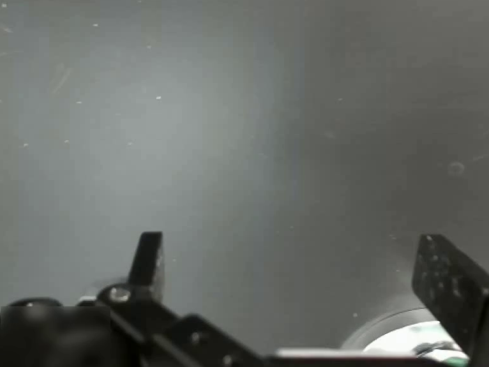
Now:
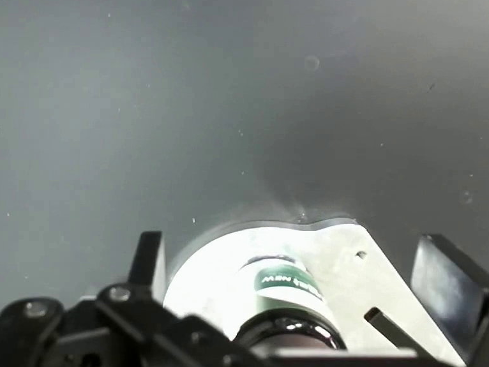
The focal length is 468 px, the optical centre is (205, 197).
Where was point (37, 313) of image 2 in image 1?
on the gripper
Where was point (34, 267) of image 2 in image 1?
hidden
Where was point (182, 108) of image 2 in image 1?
[335, 222]
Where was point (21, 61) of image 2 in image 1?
[187, 202]
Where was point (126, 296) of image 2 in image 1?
on the gripper
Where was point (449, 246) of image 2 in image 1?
on the gripper
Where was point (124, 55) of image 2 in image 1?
[276, 184]
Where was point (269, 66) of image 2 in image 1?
[414, 175]
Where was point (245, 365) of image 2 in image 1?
on the gripper
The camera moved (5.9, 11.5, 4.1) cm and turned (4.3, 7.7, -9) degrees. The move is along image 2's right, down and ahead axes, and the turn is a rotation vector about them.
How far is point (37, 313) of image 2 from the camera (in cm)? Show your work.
Same point in image 1: it moves with the camera, so can't triangulate
Estimated depth ~ 10.5 cm
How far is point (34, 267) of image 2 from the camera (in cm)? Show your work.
Same point in image 1: hidden, so can't triangulate
Estimated depth ~ 34.2 cm
